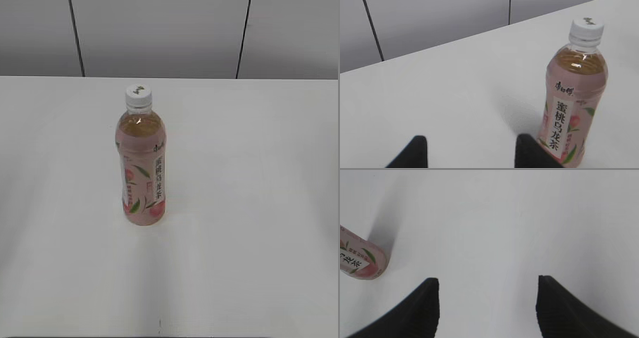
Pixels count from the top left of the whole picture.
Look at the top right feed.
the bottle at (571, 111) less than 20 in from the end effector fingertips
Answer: yes
